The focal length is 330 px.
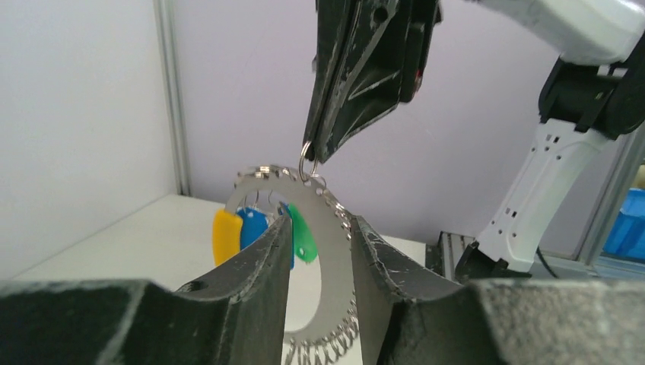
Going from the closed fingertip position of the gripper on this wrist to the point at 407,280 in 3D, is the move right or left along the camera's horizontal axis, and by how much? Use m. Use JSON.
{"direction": "right", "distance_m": 0.022}

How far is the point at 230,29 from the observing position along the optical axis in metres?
0.772

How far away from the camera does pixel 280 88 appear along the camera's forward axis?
0.790 metres

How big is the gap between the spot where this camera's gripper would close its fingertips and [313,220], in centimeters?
2.7

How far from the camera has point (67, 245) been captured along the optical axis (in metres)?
0.659

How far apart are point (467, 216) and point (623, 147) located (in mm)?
315

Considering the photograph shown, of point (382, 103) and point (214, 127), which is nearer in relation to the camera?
point (382, 103)

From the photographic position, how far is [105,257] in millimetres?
638

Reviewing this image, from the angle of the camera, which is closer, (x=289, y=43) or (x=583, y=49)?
(x=583, y=49)

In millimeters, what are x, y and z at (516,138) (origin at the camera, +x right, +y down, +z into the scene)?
(403, -99, 685)

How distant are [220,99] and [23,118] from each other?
0.393 meters

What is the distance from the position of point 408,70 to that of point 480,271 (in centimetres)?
34.5

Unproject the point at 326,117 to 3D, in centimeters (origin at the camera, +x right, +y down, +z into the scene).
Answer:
(0.1, -3.5, 17.2)

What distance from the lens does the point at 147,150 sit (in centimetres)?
82.2

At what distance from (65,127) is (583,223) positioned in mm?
1063

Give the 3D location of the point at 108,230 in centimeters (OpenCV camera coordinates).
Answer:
(-48.4, 10.2, 72.6)

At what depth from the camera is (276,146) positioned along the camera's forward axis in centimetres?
84.4

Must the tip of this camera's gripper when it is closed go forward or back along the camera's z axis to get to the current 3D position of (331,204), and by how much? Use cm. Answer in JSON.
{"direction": "forward", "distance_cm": 2.1}

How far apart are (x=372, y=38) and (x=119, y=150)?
0.755 meters

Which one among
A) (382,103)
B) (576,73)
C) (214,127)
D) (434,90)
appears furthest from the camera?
(214,127)

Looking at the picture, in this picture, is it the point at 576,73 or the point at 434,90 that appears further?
the point at 434,90

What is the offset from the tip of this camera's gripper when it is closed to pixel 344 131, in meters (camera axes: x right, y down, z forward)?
(0.014, -0.048, 0.041)

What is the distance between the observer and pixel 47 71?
57.5 cm

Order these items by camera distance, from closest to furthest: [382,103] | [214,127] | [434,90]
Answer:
[382,103] < [434,90] < [214,127]

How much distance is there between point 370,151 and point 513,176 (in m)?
0.319

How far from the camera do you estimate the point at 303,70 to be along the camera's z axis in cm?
75.9

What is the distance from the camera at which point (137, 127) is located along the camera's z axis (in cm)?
78.0
